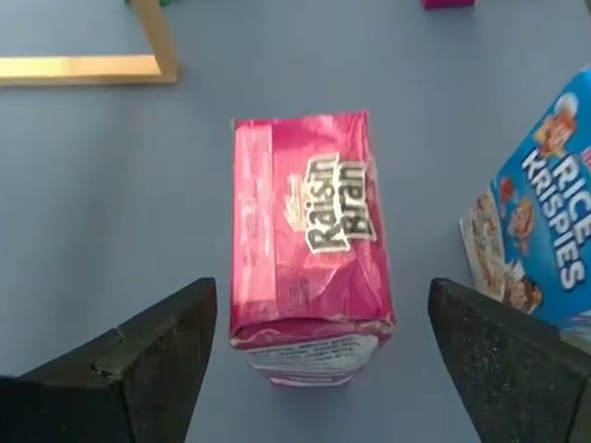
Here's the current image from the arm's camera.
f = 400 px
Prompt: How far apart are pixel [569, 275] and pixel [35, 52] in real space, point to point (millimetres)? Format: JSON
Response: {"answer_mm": 383}

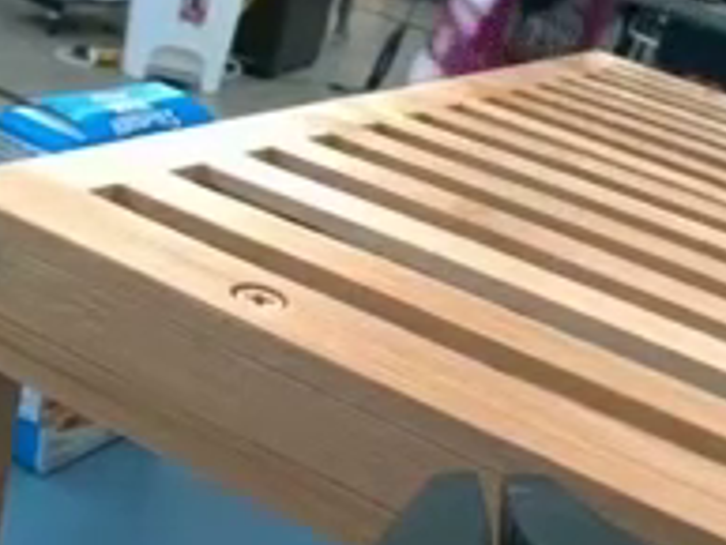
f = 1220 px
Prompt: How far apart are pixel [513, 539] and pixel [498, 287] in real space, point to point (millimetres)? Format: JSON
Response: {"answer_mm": 124}

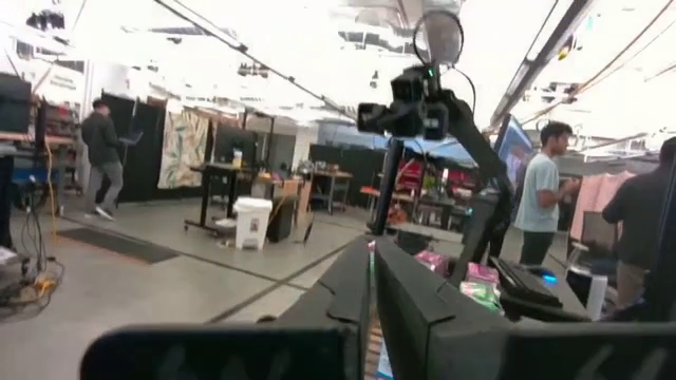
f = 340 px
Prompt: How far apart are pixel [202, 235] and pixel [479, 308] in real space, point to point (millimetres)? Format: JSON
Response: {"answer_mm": 4879}

